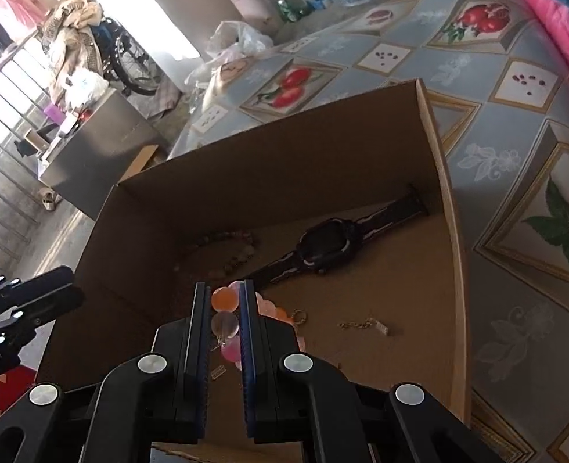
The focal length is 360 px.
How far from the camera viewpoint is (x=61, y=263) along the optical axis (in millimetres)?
1570

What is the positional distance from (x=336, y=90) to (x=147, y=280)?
0.31 metres

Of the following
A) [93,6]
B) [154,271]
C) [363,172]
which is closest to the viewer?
[363,172]

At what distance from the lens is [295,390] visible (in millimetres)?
76

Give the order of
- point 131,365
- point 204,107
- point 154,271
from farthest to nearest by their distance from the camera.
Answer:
point 204,107 > point 154,271 > point 131,365

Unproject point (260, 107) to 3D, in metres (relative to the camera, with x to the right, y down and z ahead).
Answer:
(-0.032, -0.177, 0.487)

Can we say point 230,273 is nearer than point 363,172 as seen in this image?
No

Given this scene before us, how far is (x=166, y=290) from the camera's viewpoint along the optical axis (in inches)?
13.74

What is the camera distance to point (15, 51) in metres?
1.64

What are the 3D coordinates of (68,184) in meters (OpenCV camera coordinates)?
(-0.958, -0.202, 1.372)

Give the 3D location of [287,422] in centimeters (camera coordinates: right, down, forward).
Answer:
(0.2, 4.1, 6.9)

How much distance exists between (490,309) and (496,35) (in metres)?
0.30

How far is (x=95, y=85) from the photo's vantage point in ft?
4.60

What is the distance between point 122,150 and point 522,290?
1593mm

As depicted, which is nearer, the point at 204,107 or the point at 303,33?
the point at 204,107

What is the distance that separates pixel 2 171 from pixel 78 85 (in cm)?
100.6

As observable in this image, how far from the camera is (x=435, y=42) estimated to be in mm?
373

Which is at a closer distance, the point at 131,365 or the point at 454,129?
the point at 131,365

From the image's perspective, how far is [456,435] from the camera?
0.06 metres

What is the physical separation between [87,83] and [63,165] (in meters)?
0.45

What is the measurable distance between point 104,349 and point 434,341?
0.27 m

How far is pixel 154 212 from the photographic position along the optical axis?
0.35 metres

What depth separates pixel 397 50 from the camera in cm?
40.4
